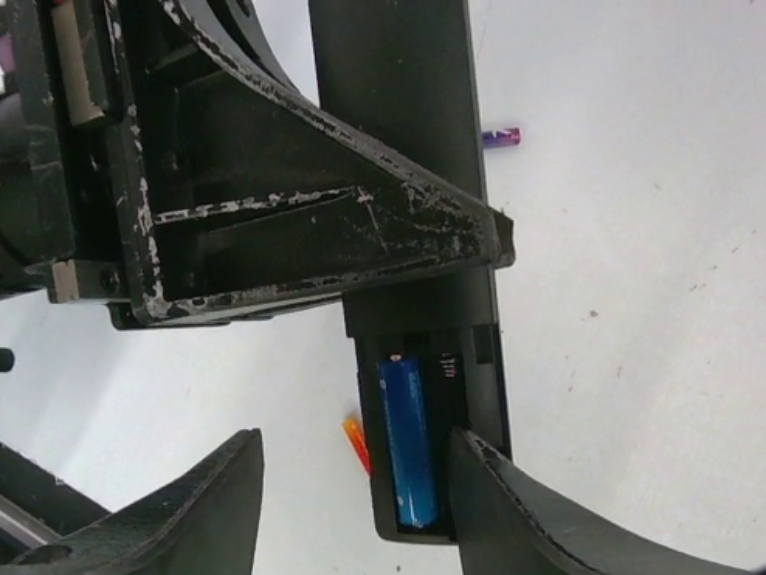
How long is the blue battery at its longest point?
Approximately 1.6 inches.

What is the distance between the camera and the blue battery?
About 5.6 inches.

